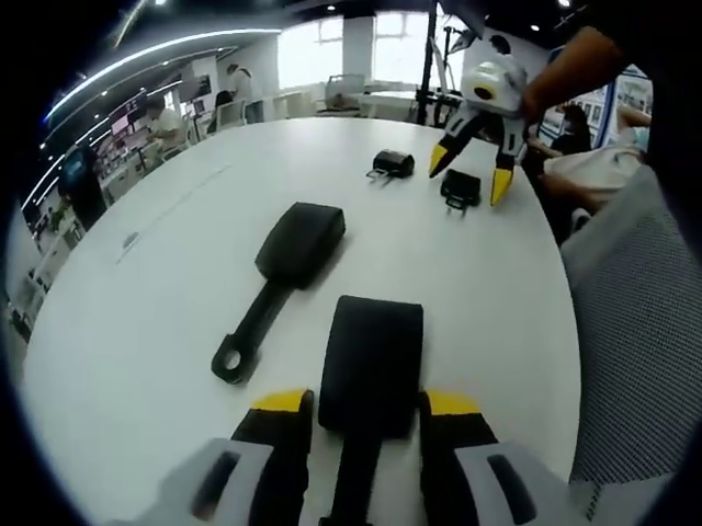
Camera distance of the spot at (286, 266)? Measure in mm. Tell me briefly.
I'd estimate 165 millimetres.
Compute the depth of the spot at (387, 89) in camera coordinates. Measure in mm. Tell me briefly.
Roughly 3218 millimetres.
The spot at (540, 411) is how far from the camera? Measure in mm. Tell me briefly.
Maybe 109 millimetres.
